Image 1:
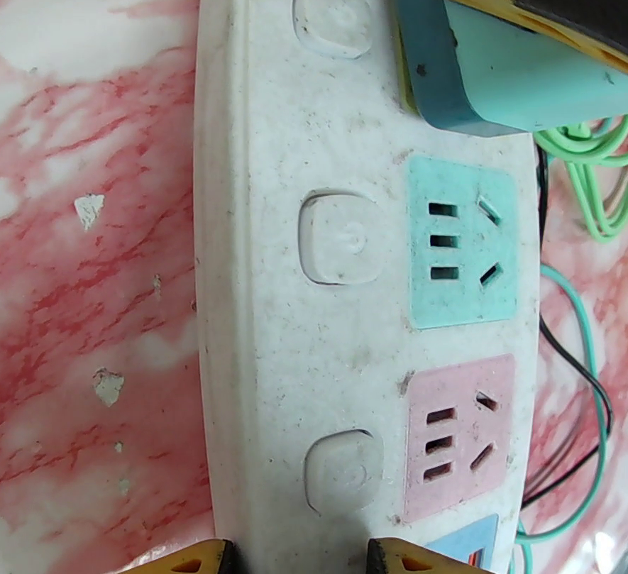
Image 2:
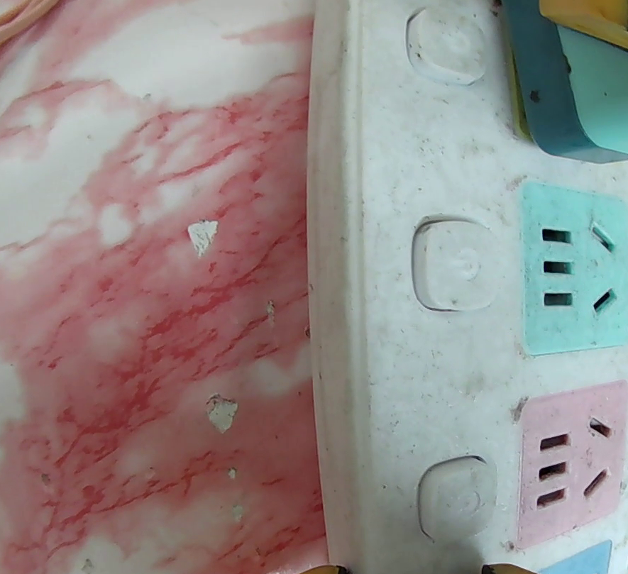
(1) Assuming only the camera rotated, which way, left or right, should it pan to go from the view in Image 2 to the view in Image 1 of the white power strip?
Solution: right
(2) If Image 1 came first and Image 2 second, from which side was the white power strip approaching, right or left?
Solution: left
